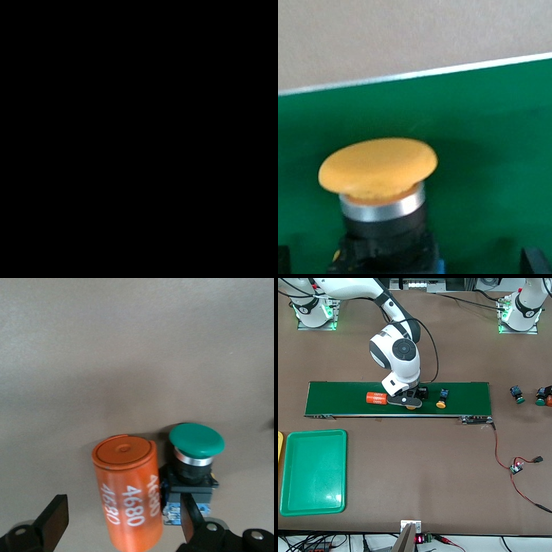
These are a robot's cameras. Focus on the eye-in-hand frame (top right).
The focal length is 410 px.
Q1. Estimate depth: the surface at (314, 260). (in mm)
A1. Approximately 165 mm.

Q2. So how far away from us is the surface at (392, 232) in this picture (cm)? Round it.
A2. 14 cm or so.

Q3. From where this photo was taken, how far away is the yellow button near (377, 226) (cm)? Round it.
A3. About 14 cm.

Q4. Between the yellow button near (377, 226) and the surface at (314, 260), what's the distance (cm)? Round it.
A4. Looks like 4 cm.

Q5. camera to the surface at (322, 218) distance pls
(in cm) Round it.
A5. 16 cm, roughly.

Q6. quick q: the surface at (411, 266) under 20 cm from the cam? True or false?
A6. True.

